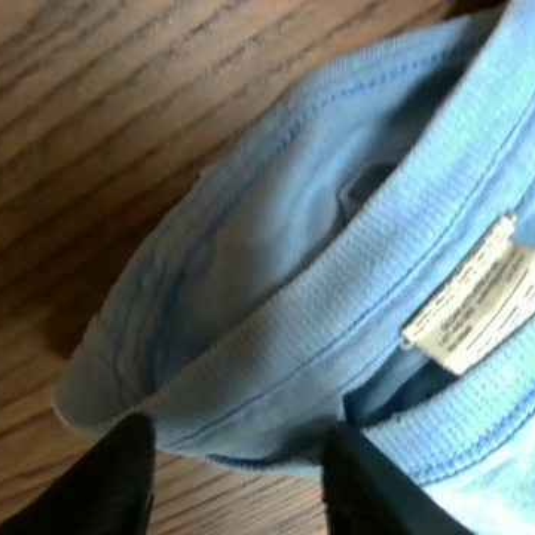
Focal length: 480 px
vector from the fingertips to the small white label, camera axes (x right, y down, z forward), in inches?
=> (2.1, -1.3, -0.1)
